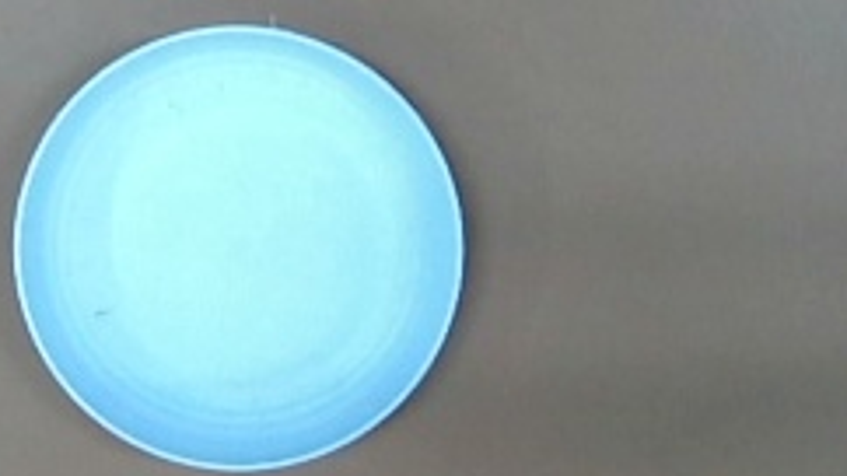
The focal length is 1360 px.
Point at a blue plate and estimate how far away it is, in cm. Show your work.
Pixel: (236, 218)
Opposite edges: (15, 250), (463, 250)
Size in pixels = 463 - 15 = 448 px
Actual size: about 19.8 cm
Depth = focal length * actual size / size in pixels = 1360 * 19.8 / 448 = 60.1 cm
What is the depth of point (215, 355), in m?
0.621
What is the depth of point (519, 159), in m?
0.619
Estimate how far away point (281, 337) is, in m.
0.620
